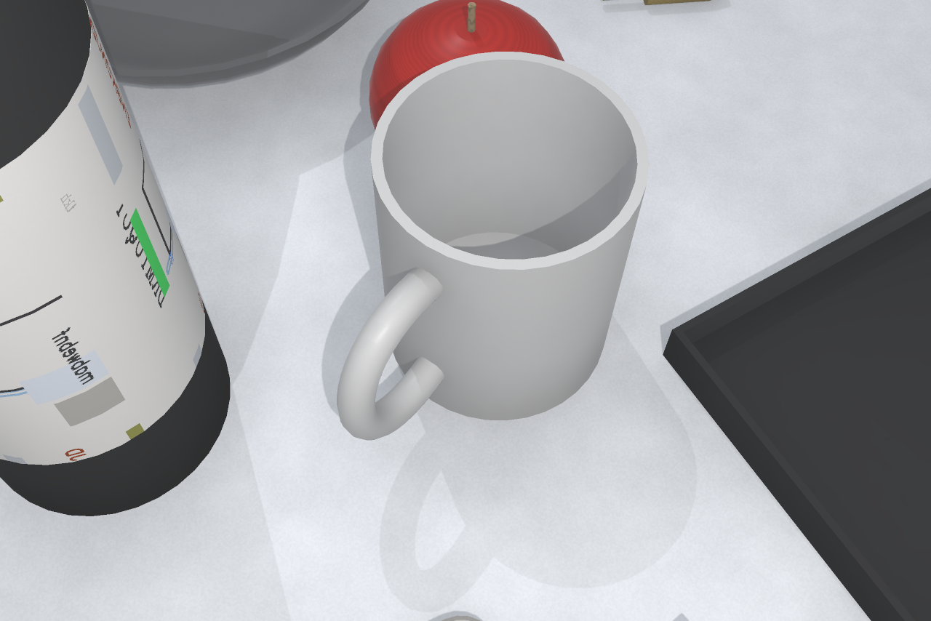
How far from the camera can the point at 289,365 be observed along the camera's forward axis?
1.102 ft

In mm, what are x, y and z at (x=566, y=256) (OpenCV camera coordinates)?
(25, -13, 254)

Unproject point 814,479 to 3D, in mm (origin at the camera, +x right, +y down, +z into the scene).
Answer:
(105, 51, 315)

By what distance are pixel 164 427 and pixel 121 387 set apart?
0.03 meters

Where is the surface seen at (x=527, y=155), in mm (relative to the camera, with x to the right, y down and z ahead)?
(19, -48, 321)

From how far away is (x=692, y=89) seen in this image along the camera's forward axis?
399 millimetres

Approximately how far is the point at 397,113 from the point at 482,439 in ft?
0.35

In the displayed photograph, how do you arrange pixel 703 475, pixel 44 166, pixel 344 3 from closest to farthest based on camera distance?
pixel 44 166, pixel 703 475, pixel 344 3

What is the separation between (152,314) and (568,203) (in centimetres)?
13.7

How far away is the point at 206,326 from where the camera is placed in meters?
0.30

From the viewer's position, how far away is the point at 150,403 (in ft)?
0.90

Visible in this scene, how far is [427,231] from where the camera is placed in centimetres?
34.2

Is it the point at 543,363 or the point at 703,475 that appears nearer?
the point at 543,363

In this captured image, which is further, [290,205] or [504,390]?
[290,205]

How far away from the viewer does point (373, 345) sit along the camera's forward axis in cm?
25.7

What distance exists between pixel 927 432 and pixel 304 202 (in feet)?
0.72

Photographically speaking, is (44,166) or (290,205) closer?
(44,166)

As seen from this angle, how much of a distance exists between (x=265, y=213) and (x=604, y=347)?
0.13m

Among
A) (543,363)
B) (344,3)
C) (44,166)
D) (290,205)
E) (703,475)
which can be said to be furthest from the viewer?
(344,3)

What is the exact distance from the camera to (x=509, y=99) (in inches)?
11.86

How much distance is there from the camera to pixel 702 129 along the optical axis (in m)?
0.39

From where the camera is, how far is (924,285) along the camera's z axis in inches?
13.82

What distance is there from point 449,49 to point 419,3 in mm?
107
